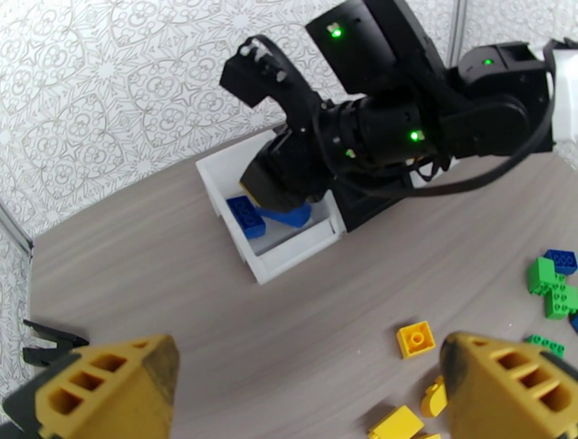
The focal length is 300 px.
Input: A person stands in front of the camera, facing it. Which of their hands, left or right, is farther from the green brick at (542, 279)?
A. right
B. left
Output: A.
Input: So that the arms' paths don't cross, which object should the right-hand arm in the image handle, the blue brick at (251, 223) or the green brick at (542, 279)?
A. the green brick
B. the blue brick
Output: A.
